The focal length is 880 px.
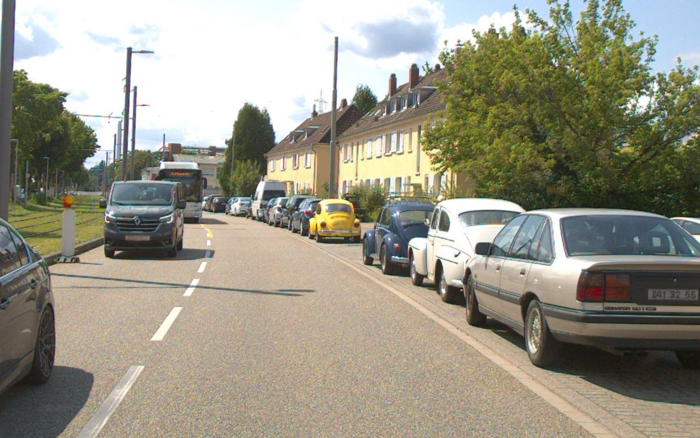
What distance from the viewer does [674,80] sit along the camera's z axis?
34196 millimetres

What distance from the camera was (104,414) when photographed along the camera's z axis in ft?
20.5

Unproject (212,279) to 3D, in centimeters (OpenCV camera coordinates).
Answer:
(-264, 111, 1674)

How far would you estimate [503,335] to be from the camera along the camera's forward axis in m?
10.1

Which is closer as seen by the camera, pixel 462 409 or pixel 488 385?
pixel 462 409

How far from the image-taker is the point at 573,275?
7.65 metres

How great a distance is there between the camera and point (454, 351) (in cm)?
913

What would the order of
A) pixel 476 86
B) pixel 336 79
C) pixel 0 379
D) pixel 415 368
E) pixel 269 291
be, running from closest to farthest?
pixel 0 379, pixel 415 368, pixel 269 291, pixel 476 86, pixel 336 79

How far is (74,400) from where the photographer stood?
6714 mm

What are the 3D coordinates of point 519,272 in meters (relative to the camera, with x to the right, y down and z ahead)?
(1.70, 0.51, 8.99)

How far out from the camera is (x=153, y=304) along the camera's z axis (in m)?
12.8

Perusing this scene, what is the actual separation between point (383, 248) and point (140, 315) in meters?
7.90

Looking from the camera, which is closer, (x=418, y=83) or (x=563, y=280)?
(x=563, y=280)

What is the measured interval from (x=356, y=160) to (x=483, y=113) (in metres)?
32.6

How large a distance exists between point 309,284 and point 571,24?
2500 centimetres

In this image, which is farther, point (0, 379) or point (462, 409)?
point (462, 409)

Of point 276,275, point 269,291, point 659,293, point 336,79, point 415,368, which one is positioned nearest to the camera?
point 659,293

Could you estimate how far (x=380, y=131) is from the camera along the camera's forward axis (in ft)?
204

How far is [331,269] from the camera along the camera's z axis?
19424 millimetres

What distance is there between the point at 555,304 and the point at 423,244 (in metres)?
7.64

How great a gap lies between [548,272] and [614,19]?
104ft

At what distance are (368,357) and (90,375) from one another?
2.69 m

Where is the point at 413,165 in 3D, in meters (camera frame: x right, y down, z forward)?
(3.90, -3.11, 54.55)
